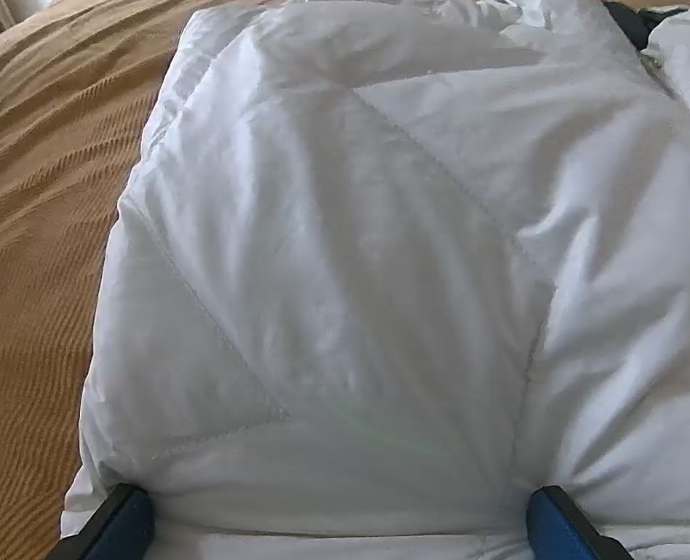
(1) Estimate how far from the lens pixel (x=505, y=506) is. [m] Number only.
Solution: 0.098
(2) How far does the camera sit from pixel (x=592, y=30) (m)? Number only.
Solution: 0.222
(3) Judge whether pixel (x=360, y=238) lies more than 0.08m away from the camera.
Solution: Yes.
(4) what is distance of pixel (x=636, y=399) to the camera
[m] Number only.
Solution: 0.090
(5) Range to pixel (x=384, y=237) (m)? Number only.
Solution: 0.107
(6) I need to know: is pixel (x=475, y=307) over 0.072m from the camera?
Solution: Yes.
